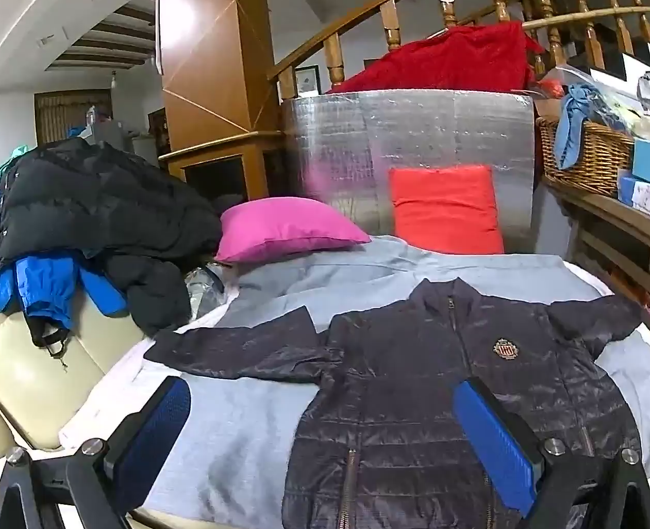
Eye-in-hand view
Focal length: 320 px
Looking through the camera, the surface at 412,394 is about 44.0 centimetres away.
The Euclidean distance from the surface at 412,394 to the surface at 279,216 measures 56.2 centimetres.
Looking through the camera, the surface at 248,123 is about 105.0 centimetres away.
